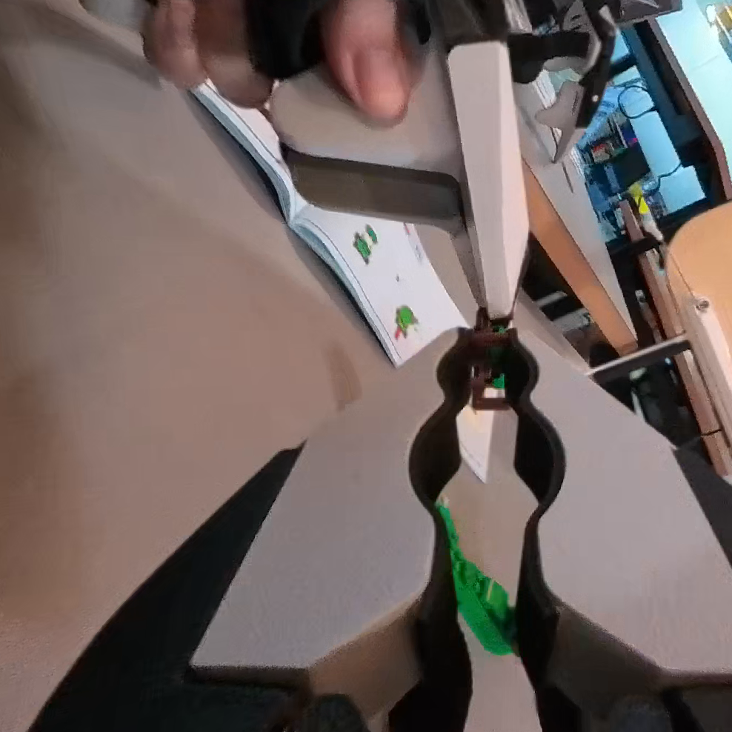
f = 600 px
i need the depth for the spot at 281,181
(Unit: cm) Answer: ~30.0 centimeters
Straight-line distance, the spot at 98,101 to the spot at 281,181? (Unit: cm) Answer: ~8.0 centimeters
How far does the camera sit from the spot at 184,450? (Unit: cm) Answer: ~21.1 centimeters
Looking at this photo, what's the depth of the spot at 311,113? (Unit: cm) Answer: ~15.4 centimeters
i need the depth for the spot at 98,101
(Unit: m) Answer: ~0.244 meters
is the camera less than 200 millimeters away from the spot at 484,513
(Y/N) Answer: N
